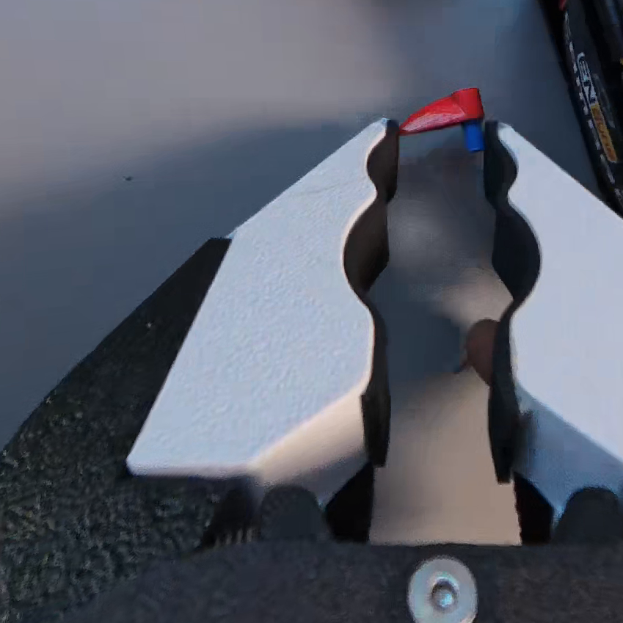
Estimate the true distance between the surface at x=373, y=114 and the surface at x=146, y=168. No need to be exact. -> 6 cm
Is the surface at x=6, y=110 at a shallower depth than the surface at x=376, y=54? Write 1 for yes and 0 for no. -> 0
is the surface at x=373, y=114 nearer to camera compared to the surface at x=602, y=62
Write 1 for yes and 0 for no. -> 0
